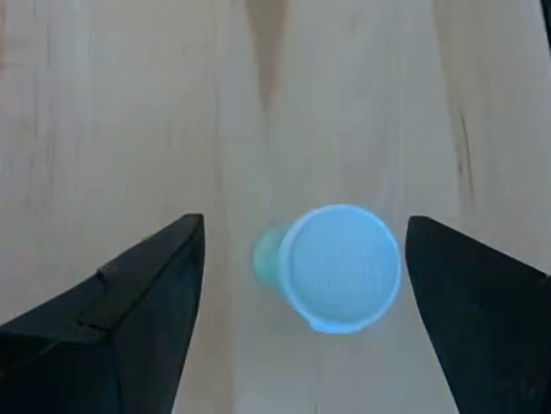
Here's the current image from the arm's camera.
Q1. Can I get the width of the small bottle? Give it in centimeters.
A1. Looks like 2.6 cm.

